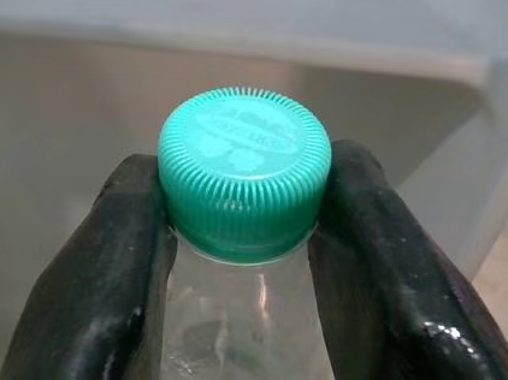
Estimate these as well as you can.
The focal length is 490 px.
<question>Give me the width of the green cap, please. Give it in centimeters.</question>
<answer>roughly 2.8 centimeters</answer>
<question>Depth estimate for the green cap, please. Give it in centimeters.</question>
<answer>roughly 8.1 centimeters</answer>
